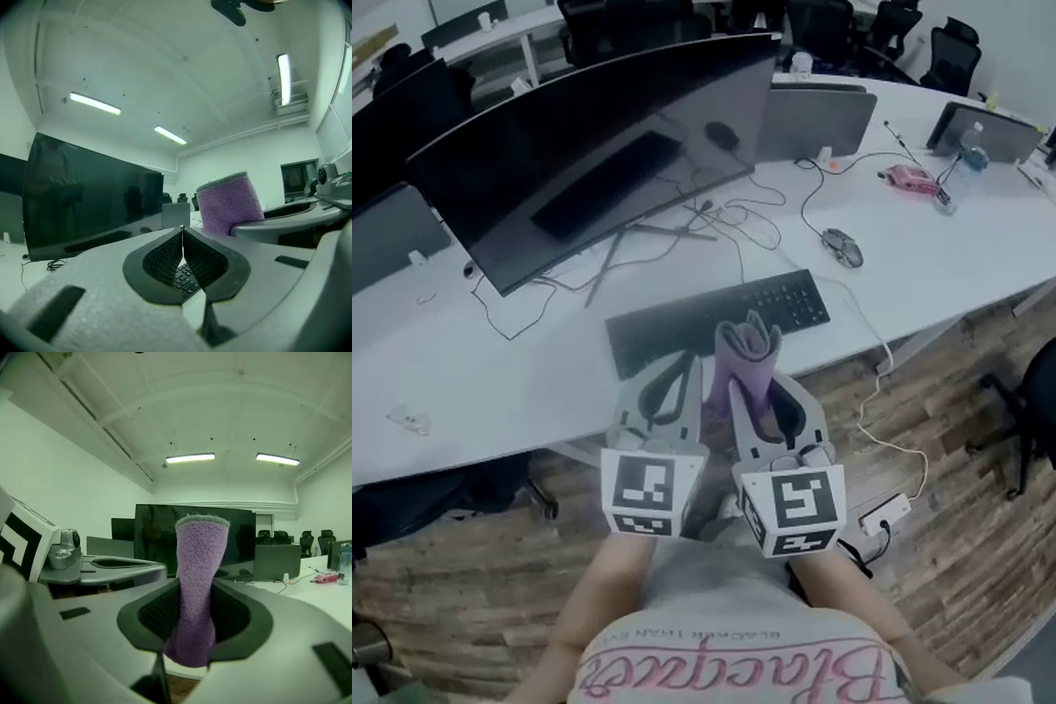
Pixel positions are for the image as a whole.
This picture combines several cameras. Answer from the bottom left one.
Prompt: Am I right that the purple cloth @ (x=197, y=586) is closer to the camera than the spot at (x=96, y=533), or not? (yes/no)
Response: yes

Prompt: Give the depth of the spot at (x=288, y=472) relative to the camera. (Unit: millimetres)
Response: I'd estimate 2248 millimetres.

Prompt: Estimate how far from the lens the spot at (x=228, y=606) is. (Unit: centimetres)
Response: I'd say 6.4 centimetres.

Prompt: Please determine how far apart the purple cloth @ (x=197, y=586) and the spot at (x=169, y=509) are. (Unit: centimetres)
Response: Around 44.8 centimetres, point to point.

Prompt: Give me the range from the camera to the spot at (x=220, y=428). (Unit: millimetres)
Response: Depth: 1831 millimetres.

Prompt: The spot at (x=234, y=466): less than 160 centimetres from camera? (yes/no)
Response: no

